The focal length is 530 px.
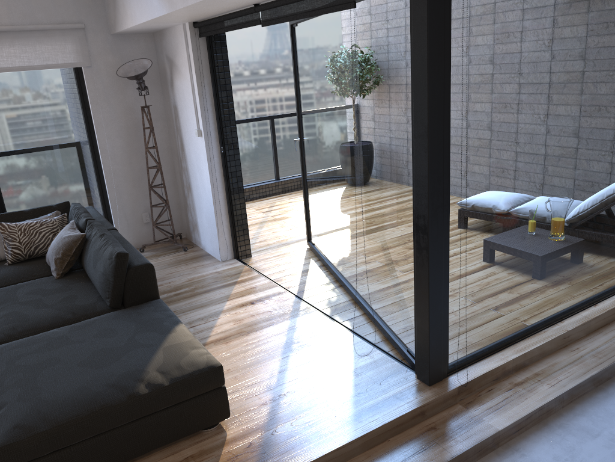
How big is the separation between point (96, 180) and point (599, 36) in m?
4.32

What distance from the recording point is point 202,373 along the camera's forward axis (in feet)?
8.25

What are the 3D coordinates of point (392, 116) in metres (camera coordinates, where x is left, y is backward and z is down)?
(-0.45, -2.82, -0.65)

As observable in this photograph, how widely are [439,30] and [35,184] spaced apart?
406 cm

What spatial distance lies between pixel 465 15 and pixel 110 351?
2.34m

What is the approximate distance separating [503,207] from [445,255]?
0.49 metres

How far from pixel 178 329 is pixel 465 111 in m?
1.86

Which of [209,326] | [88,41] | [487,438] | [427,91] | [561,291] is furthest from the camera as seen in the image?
[88,41]

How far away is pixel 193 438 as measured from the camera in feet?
8.49

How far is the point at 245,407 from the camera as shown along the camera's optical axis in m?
2.79

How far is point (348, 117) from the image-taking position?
138 inches

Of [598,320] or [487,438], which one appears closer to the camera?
[487,438]

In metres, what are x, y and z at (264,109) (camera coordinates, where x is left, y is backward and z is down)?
(3.37, -41.84, -10.15)

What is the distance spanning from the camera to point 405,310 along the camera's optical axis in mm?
3057

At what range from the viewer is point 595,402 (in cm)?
292

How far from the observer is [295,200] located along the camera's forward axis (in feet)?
22.9

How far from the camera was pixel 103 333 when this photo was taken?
9.49 feet

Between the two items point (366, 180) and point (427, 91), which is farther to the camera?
point (366, 180)

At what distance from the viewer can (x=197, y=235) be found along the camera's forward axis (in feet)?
17.5

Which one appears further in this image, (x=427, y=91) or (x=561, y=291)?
(x=561, y=291)

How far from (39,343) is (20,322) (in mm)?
351

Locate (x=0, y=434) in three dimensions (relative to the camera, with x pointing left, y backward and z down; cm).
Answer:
(125, -217, 79)

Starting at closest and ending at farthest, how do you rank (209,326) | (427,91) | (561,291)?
(427,91), (561,291), (209,326)
